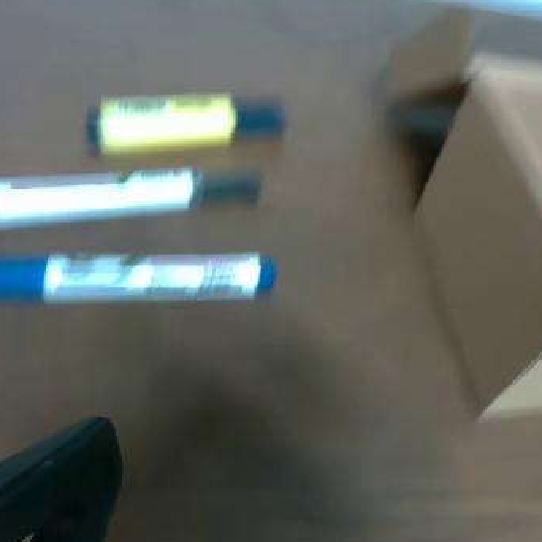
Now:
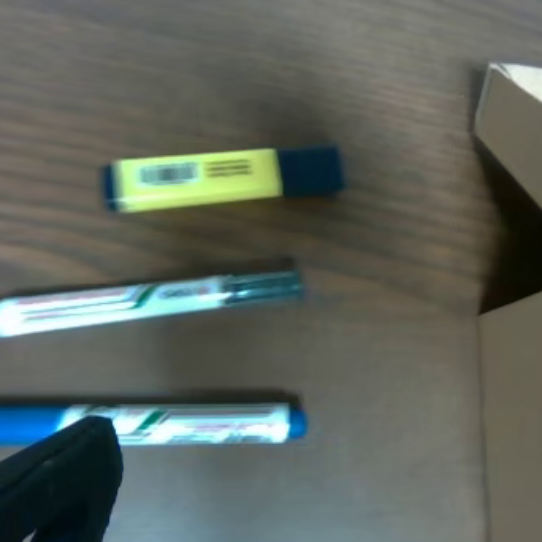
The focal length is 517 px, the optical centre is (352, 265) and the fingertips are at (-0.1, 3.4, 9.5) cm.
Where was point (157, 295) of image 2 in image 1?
[138, 175]
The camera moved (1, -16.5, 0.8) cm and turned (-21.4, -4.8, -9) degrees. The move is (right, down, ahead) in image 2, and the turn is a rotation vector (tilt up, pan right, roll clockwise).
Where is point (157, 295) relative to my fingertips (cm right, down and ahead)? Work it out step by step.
Same point in image 1: (138, 175)
Lens distortion: small
Without the rotation = (138, 175) rotated by (21.4, 4.8, 9) degrees = (192, -77)
Disparity in y = -77 - 295 = -372 px
Pixels from centre = -77 - 265 = -342 px
Depth = (focal length × move down - pixels from centre × move ahead) / disparity = (517 × (-16.5) - (-342) × 0.8) / (-372) = (-8530.5 - (-273.6)) / (-372) = -8256.9 / (-372) = 22.2 cm
Right of the camera = (x - centre x) × depth / focal length = (157 - 352) × 22.2 / 517 = -8.4 cm
Down from the camera = (y - centre y) × depth / focal length = (295 - 265) × 22.2 / 517 = 1.3 cm
From the fingertips = (right, down, depth) - fingertips = (-8.4, 1.3, 22.2) - (-0.1, 3.4, 9.5) = (-8.3, -2.1, 12.7) cm
Is that point where the fingertips would close? no
